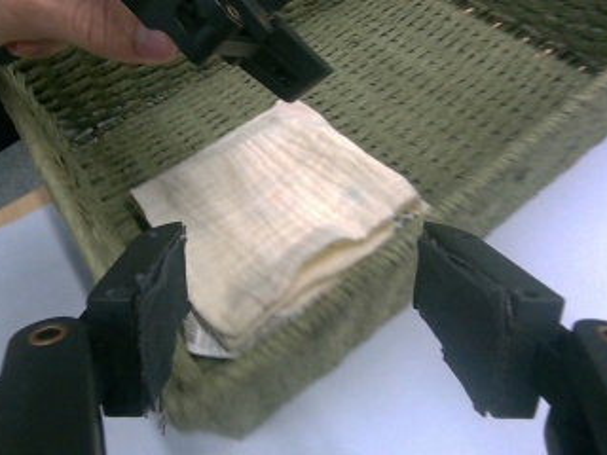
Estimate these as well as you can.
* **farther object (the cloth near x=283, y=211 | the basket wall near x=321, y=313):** the cloth
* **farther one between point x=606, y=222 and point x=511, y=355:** point x=606, y=222
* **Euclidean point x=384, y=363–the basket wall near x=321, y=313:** 11.0 cm
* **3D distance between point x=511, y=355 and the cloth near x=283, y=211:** 19.0 cm
